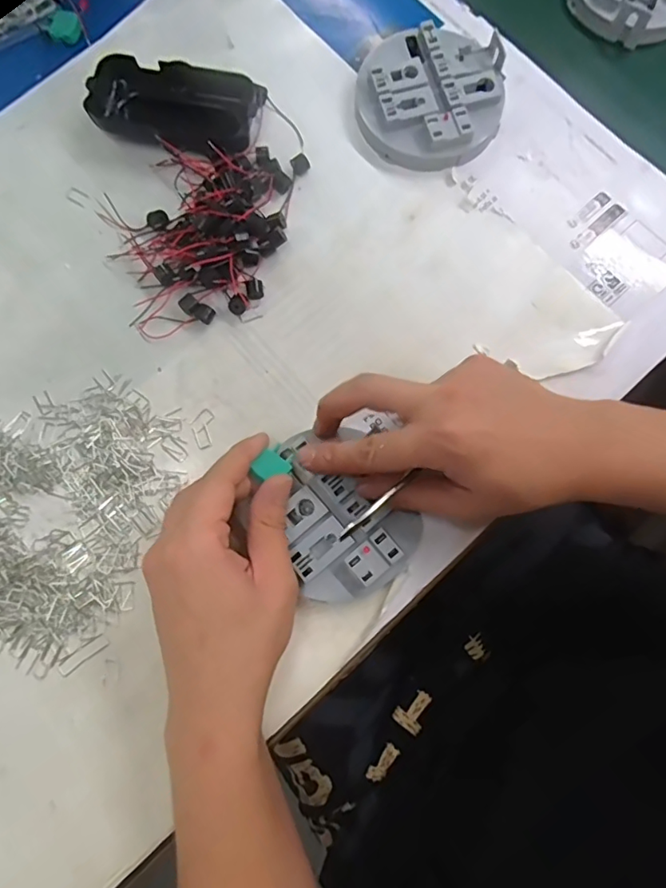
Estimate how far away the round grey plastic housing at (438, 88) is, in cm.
37.4
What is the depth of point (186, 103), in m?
0.354
